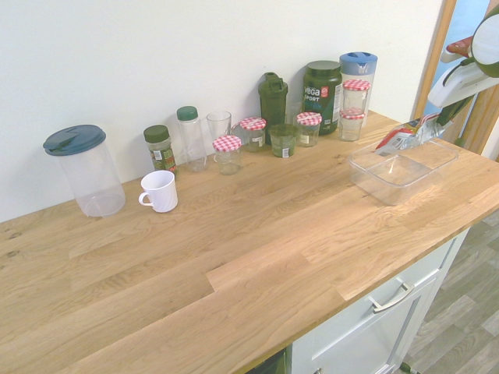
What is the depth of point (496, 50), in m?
0.41
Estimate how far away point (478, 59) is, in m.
0.44
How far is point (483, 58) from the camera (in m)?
0.43
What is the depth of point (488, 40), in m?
0.42
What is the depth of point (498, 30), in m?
0.41
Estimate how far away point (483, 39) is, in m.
0.42
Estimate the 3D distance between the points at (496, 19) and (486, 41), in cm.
2.7
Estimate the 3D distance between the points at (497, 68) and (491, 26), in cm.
5.8
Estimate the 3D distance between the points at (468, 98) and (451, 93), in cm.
10.6
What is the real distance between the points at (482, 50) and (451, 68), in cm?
13.1
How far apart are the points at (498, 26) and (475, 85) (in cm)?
20.3
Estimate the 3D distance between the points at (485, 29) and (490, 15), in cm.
2.1
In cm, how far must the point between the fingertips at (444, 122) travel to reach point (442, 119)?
1.5
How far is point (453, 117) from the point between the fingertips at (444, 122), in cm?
3.0
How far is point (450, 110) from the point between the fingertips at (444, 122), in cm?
5.0
